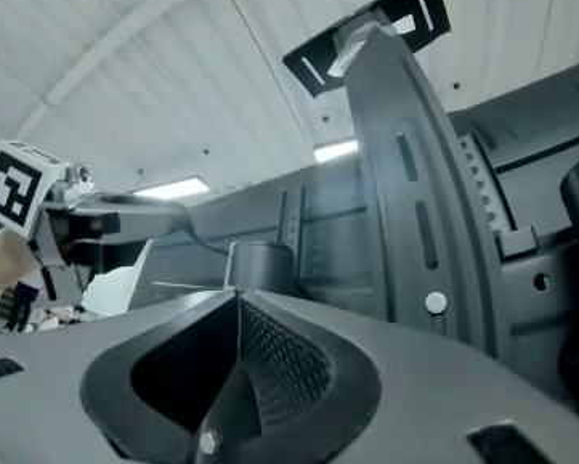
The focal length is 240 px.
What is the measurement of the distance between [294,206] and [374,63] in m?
0.192

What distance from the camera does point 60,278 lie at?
0.170 metres

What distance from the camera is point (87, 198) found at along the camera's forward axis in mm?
181

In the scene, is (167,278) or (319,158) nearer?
(167,278)

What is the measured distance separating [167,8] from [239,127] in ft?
3.491

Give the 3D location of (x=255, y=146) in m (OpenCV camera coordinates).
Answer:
(-0.284, -0.736, 2.014)

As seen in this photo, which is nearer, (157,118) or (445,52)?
(445,52)

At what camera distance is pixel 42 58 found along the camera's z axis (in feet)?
3.082

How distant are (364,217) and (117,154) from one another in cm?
272.3

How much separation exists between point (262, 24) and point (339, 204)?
132.2 centimetres

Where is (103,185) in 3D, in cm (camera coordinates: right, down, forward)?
(-253.7, -53.0, 269.9)

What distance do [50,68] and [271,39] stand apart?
5.891 ft

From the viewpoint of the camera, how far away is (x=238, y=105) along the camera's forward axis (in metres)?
1.583

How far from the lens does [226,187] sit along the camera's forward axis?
8.629 ft

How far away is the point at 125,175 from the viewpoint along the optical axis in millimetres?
2475

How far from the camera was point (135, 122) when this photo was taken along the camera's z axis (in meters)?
1.678

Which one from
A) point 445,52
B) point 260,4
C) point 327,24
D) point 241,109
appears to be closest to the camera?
point 260,4

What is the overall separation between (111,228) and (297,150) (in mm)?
2022

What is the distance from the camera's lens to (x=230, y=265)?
6.80 inches

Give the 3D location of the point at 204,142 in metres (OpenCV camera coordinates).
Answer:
(-0.746, -0.780, 1.948)

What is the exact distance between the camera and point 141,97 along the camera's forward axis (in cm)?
143.4

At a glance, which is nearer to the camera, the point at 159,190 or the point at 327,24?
the point at 327,24

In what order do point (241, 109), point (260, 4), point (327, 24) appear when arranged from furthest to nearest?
point (241, 109)
point (327, 24)
point (260, 4)
